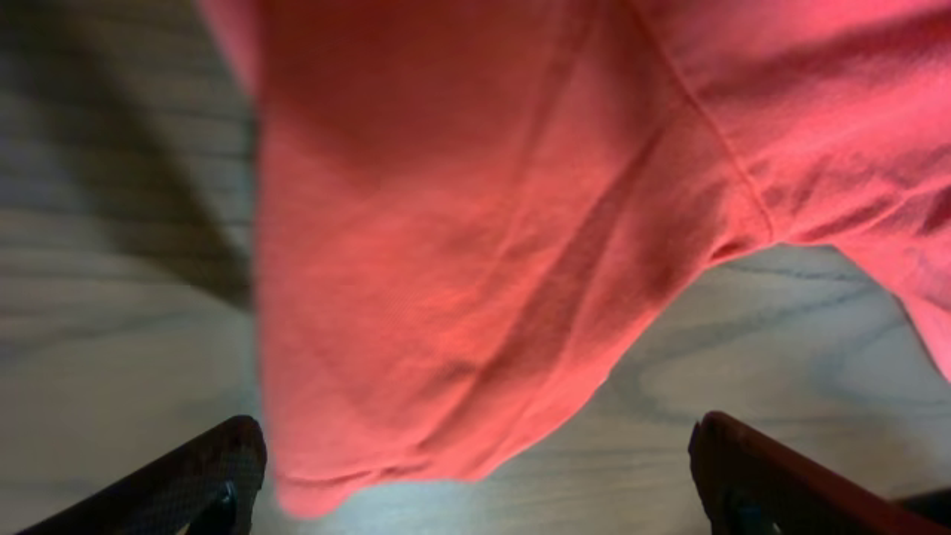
alignment offset from the gripper's centerline to the red fabric at [537, 153]: 0.5 inches right and 2.0 inches up
fingertip advance needed to reach the red fabric at [537, 153]: 1.0 inches
